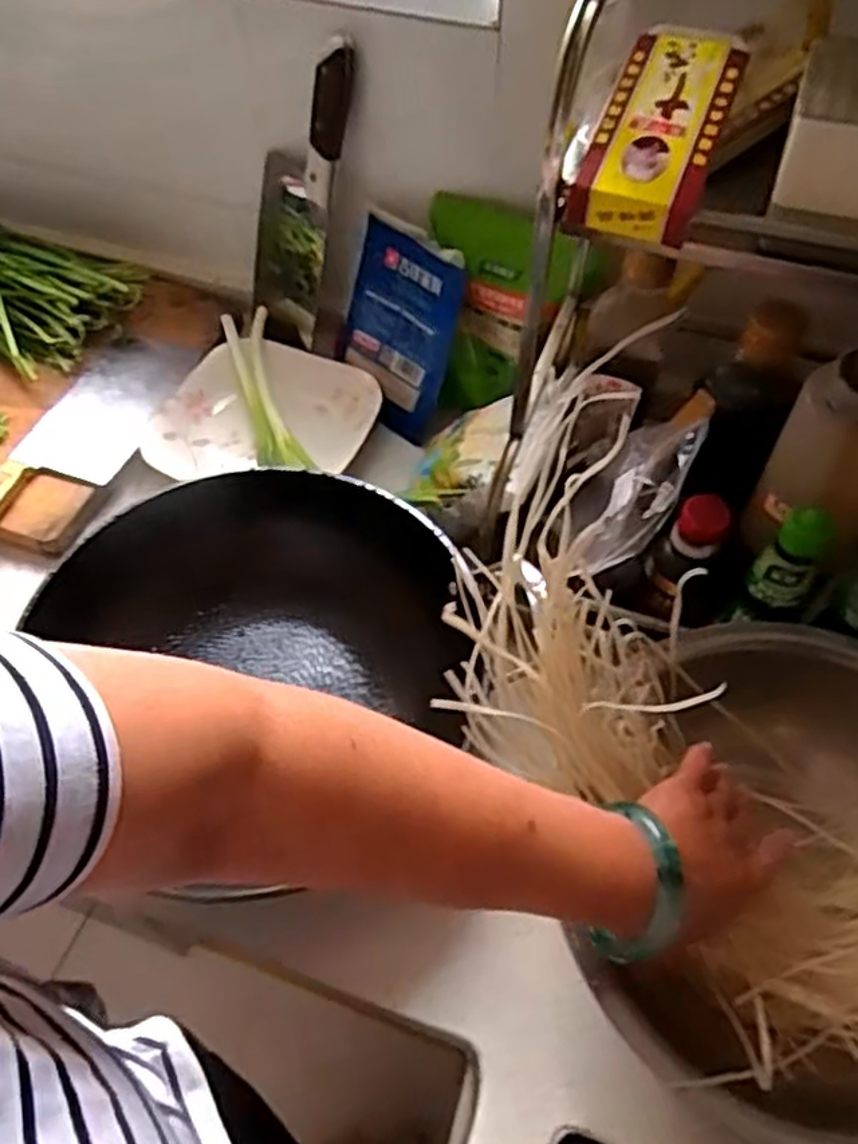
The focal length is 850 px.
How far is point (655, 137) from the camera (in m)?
0.408
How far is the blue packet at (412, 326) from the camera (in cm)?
79.5
